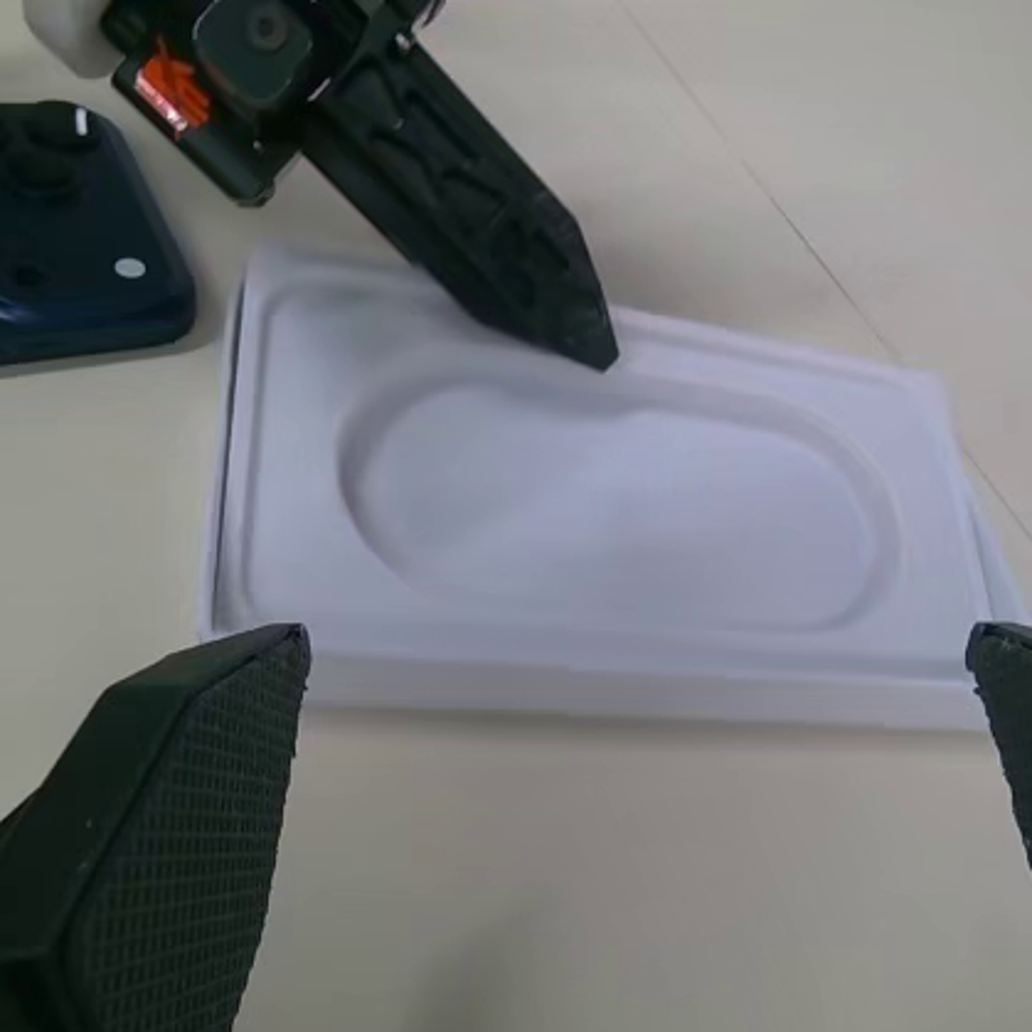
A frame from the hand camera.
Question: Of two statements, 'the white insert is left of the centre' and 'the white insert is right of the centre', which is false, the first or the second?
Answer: The first.

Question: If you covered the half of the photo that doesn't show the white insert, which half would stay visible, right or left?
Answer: Right.

